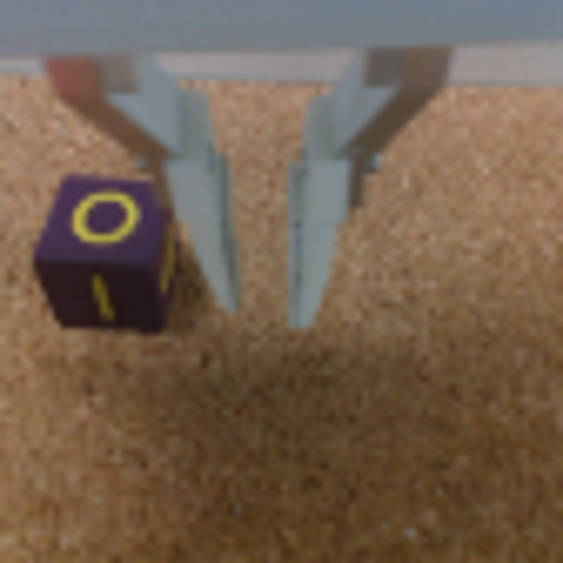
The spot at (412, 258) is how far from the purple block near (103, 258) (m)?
0.109 m
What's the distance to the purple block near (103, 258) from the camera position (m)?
0.204 m
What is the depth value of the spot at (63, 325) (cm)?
22.8 cm
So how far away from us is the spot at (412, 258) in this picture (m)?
0.253 m
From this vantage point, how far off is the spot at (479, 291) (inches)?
9.6 in
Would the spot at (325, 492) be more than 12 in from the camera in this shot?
no
